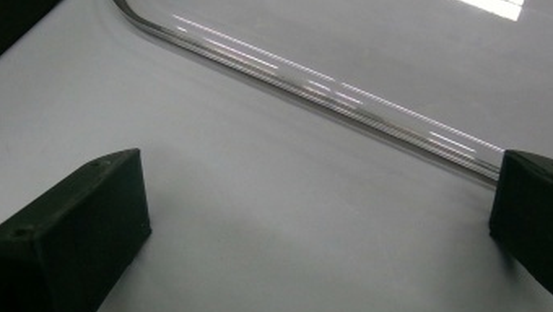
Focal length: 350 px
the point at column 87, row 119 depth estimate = 15 centimetres.
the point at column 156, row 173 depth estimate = 14 centimetres.
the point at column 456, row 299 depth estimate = 12 centimetres.
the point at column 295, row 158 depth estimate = 14 centimetres.
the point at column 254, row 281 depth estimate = 13 centimetres.
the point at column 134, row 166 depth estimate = 9 centimetres.
